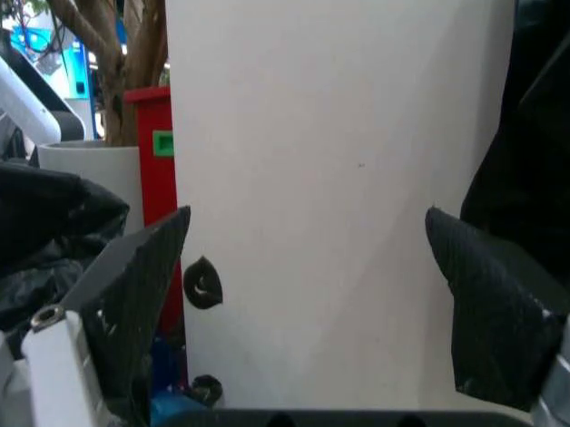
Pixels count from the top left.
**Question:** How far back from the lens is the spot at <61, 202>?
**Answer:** Estimated at 406 millimetres.

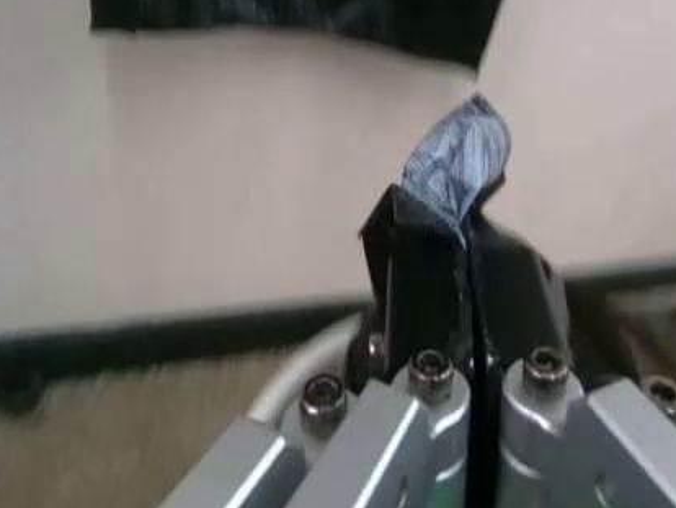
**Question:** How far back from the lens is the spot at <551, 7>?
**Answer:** Estimated at 523 millimetres.

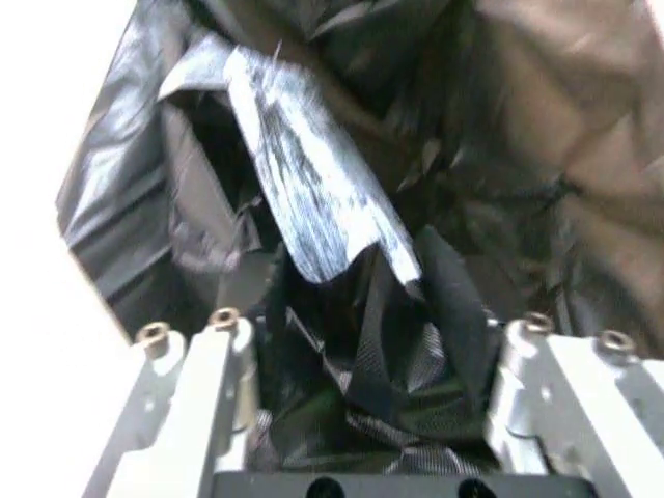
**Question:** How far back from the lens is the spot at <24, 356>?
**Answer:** Estimated at 219 millimetres.

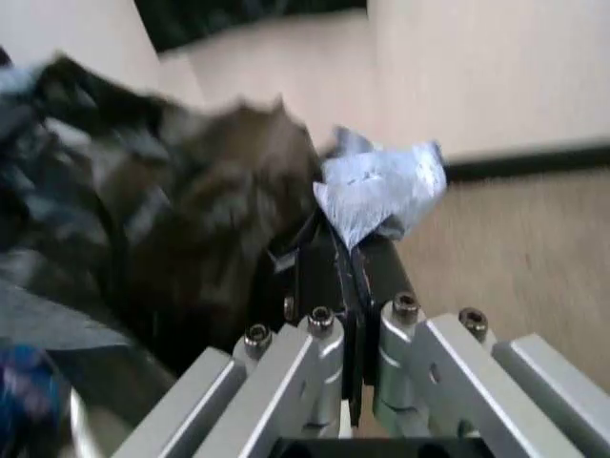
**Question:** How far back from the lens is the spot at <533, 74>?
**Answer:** Estimated at 509 millimetres.

